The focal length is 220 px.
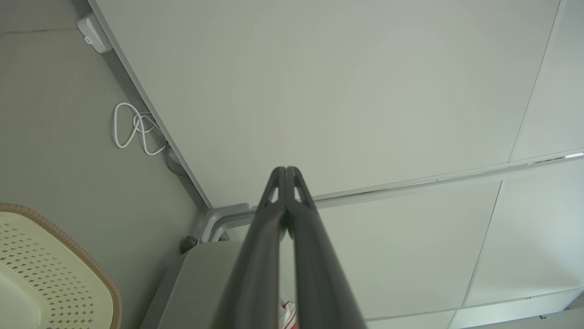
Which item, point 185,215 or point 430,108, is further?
point 185,215

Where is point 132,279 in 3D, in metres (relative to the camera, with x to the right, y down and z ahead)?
(-0.439, 0.335, 0.594)

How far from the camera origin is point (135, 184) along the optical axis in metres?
0.666

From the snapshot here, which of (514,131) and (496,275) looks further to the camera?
(496,275)

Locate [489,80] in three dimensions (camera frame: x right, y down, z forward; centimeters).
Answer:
(59.1, -23.1, 64.7)

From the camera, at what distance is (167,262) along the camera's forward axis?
0.733 metres

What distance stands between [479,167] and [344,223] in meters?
0.556

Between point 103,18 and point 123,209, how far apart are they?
0.519m

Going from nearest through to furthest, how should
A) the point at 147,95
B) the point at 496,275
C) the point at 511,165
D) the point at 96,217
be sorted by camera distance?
the point at 96,217 → the point at 147,95 → the point at 511,165 → the point at 496,275

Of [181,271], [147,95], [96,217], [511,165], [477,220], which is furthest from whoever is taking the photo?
[477,220]

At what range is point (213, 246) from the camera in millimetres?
670

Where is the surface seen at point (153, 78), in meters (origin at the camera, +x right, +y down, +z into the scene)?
(-0.411, -0.234, 0.647)

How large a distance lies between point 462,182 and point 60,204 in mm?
1215

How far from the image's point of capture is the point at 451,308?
4.563 ft

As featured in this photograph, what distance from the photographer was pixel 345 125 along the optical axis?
731 mm

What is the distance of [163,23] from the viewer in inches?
22.49

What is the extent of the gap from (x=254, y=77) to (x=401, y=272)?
120.5 centimetres

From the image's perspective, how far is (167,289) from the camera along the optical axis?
1.906 ft

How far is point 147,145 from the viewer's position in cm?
74.5

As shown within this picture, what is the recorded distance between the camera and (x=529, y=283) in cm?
122.6

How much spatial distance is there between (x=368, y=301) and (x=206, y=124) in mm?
1380

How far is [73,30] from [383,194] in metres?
1.109

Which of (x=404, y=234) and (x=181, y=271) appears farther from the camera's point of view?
(x=404, y=234)
